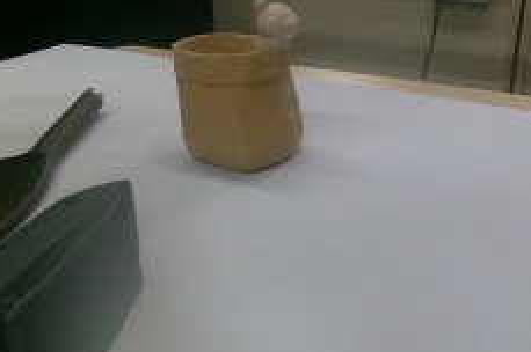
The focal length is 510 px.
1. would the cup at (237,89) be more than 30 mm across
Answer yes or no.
Yes.
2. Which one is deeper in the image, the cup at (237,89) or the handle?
handle
